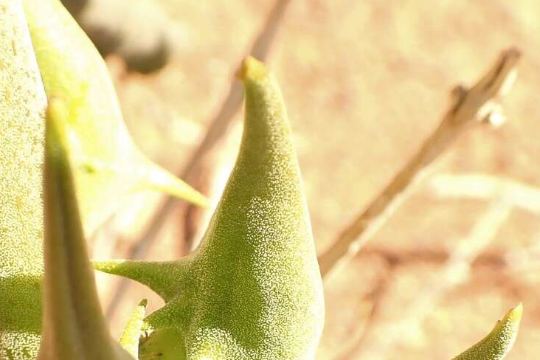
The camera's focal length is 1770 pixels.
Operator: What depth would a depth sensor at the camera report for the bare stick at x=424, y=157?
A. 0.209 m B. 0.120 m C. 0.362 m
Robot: B
